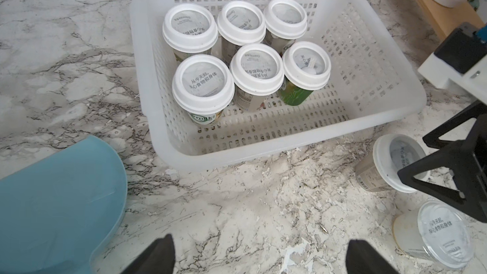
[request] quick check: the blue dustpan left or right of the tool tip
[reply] left
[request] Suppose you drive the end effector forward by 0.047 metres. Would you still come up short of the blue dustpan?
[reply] yes
